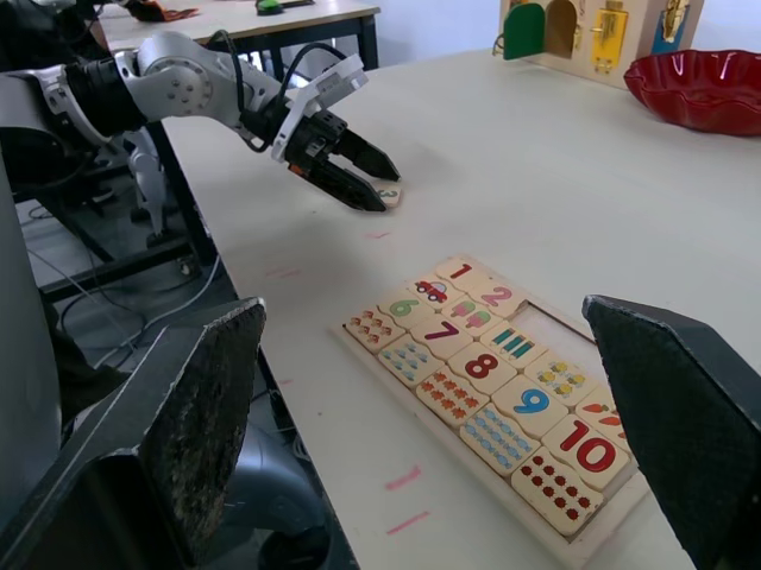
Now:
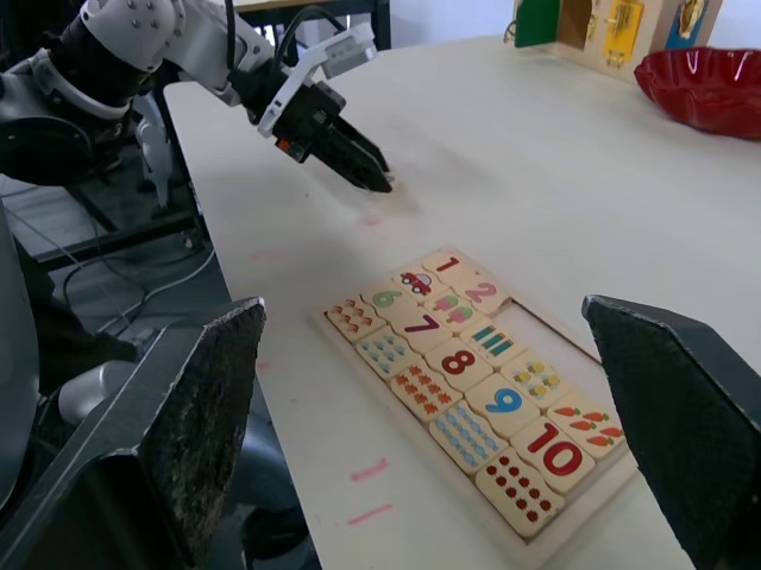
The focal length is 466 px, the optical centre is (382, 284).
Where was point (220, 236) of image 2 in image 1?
[230, 256]
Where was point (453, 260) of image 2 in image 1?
[466, 267]
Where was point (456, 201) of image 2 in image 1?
[461, 209]
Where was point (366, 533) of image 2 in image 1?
[407, 542]
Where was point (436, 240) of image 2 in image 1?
[447, 248]
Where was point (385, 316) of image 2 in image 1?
[404, 325]
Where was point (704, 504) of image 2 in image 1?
on the gripper
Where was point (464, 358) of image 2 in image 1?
[487, 361]
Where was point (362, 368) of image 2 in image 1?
[385, 378]
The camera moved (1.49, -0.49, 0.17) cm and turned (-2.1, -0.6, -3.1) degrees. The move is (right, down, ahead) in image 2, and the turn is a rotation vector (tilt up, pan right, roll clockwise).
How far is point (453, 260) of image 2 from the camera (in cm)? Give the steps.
Match in image 1: (466, 267)
Lens distortion: small
Without the rotation = (466, 267) rotated by (2.1, 0.6, 3.1) degrees = (472, 255)
Disparity in x = 472 − 453 = 19 px
Pixels from centre = 472 − 382 = 90 px
Depth = (focal length × move right − pixels from centre × move ahead) ÷ disparity = (466 × 1.49 − 90 × 0.17) ÷ 19 = (694.34 − 15.3) ÷ 19 = 679.04 ÷ 19 = 35.7 cm
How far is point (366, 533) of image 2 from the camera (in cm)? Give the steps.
Match in image 1: (407, 542)
Lens distortion: small
Without the rotation = (407, 542) rotated by (2.1, 0.6, 3.1) degrees = (398, 521)
Disparity in x = 398 − 366 = 32 px
Pixels from centre = 398 − 382 = 16 px
Depth = (focal length × move right − pixels from centre × move ahead) ÷ disparity = (466 × 1.49 − 16 × 0.17) ÷ 32 = (694.34 − 2.72) ÷ 32 = 691.62 ÷ 32 = 21.6 cm
